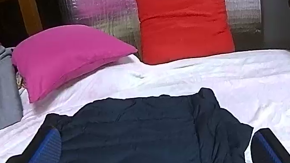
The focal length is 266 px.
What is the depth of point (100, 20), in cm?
134.6
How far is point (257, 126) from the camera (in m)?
0.613
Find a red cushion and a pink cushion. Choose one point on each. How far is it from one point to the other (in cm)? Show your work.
Red cushion: at (182, 18), depth: about 116.0 cm
Pink cushion: at (66, 56), depth: about 86.3 cm
Difference in the image plane: about 45.3 cm
Depth difference = 116.0 - 86.3 = 29.7 cm
Total distance = sqrt(difference in the image plane^2 + depth difference^2) = sqrt(45.3^2 + 29.7^2) = 54.2 cm
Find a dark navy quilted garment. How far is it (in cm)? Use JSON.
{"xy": [149, 152], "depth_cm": 55.7}
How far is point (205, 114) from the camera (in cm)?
63.1
